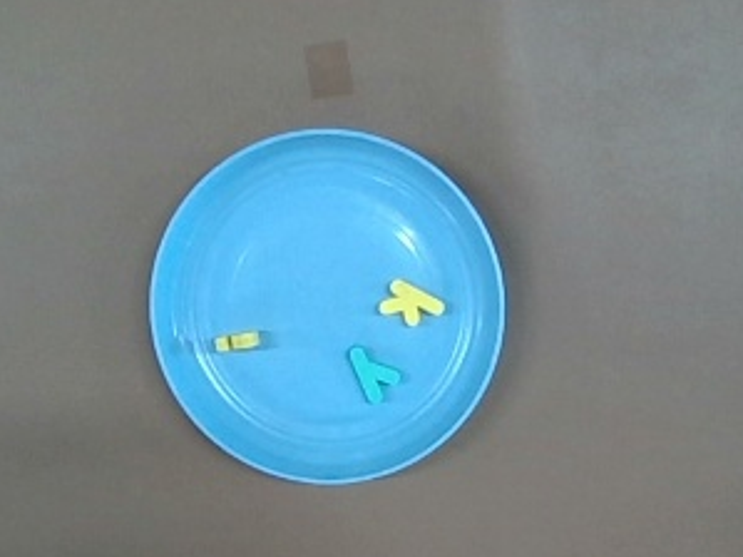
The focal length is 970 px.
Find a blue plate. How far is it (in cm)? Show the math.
Pixel: (289, 242)
Edges: (201, 180), (453, 432)
Span in the image = sqrt((453 - 201)^2 + (432 - 180)^2) = 356 px
Physical span ≈ 19.8 cm
Depth = focal length * physical span / span in the image = 970 * 19.8 / 356 = 53.9 cm
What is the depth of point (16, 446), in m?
0.569
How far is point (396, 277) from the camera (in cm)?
55.2
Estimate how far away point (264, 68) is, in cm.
54.1
